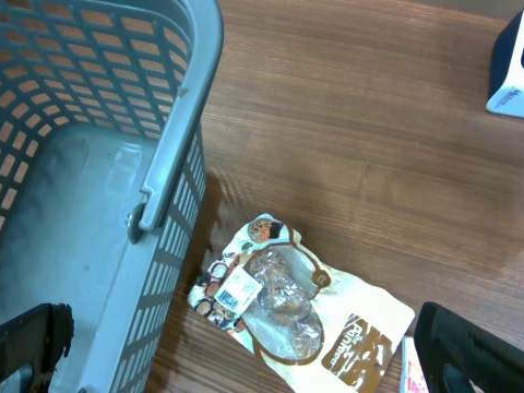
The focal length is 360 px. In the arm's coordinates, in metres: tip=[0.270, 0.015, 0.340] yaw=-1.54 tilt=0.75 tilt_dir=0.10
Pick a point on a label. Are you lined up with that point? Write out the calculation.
Label: at (240, 288)
Spot straight below the gripper: (255, 308)
Offset right in the image: about -0.017 m
Offset up in the image: about 0.023 m
Image right, in the arm's axes = (cos(yaw), sin(yaw)) = (cos(-1.54), sin(-1.54)) = (0.031, -1.000)
Image up, in the arm's axes = (-sin(yaw), cos(yaw)) = (1.000, 0.031)
Move = offset right * image right + offset up * image up = -0.017 * (0.031, -1.000) + 0.023 * (1.000, 0.031) = (0.022, 0.018) m
Target = tip + move = (0.270, 0.015) + (0.022, 0.018) = (0.292, 0.033) m
Distance to move = sqrt(0.022^2 + 0.018^2) = 0.028 m
Lined up (within 0.02 m)? 0.028 >= 0.02, so no
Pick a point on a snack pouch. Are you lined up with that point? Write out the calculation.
Snack pouch: at (320, 323)
Spot straight below the gripper: (255, 308)
Offset right in the image: about 0.074 m
Offset up in the image: about -0.015 m
Image right, in the arm's axes = (cos(yaw), sin(yaw)) = (cos(-1.54), sin(-1.54)) = (0.031, -1.000)
Image up, in the arm's axes = (-sin(yaw), cos(yaw)) = (1.000, 0.031)
Move = offset right * image right + offset up * image up = 0.074 * (0.031, -1.000) + (-0.015) * (1.000, 0.031) = (-0.013, -0.074) m
Target = tip + move = (0.270, 0.015) + (-0.013, -0.074) = (0.257, -0.059) m
Distance to move = sqrt((-0.013)^2 + (-0.074)^2) = 0.075 m
Lined up (within 0.02 m)? 0.075 >= 0.02, so no
